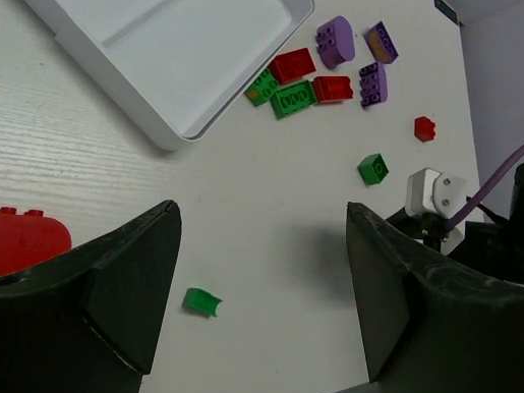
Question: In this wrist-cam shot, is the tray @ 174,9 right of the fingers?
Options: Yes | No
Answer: No

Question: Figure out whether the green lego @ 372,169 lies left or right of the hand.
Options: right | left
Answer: right

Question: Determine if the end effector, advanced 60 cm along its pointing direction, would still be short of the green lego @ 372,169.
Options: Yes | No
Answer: No

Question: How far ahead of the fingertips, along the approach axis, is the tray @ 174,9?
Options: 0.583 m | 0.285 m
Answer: 0.285 m

